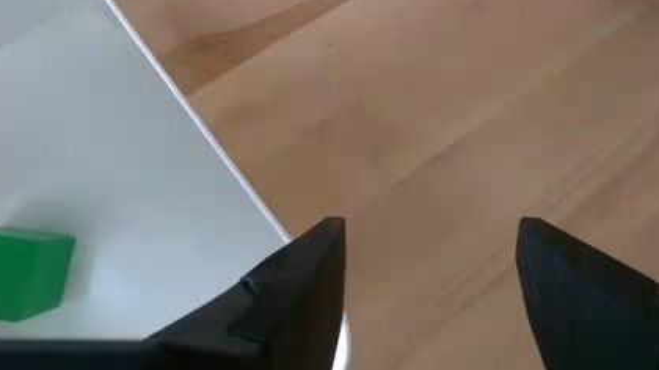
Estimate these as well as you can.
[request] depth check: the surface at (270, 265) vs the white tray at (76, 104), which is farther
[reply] the white tray at (76, 104)
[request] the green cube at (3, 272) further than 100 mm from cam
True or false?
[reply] true
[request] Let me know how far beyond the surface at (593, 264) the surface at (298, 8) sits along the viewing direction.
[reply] 169 mm
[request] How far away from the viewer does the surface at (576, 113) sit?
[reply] 251 mm
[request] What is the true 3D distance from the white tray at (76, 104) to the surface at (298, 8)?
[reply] 110 mm
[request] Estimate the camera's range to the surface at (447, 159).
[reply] 246 mm
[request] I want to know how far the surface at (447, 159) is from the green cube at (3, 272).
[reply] 189 mm
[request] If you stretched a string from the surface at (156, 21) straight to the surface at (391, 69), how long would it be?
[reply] 113 mm
